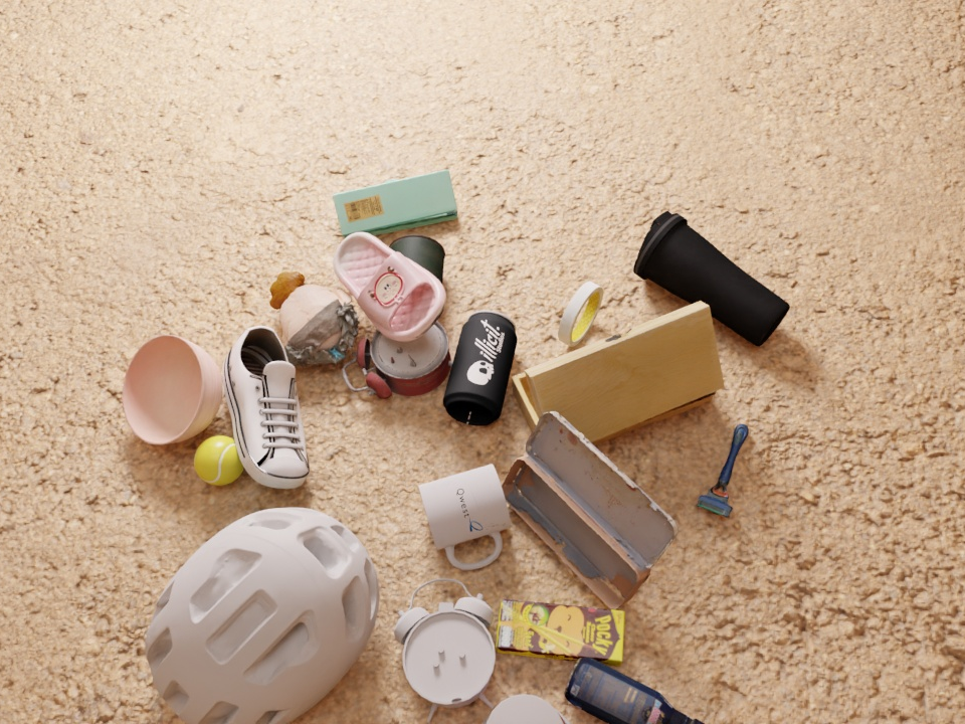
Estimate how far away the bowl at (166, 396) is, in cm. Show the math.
Edge pixels: (172, 335), (172, 443)
True size ≈ 14.7 cm
Size in the image = 443 - 335 = 108 px
Focal length ≈ 920 px
Depth = focal length × true size / size in the image = 920 × 14.7 / 108 = 125.2 cm
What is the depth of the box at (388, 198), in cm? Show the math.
Edge pixels: (337, 217), (454, 194)
True size ≈ 18.4 cm
Size in the image = √((454 - 337)² + (217 - 194)²) = 119 px
Depth = focal length × true size / size in the image = 920 × 18.4 / 119 = 142.3 cm
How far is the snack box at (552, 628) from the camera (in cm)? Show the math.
Edge pixels: (495, 623), (624, 636)
True size ≈ 15.5 cm
Size in the image = √((624 - 495)² + (636 - 623)²) = 130 px
Depth = focal length × true size / size in the image = 920 × 15.5 / 130 = 109.7 cm
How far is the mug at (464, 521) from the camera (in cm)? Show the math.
Edge pixels: (455, 474), (483, 567)
True size ≈ 12.2 cm
Size in the image = √((483 - 455)² + (567 - 474)²) = 97 px
Depth = focal length × true size / size in the image = 920 × 12.2 / 97 = 115.7 cm
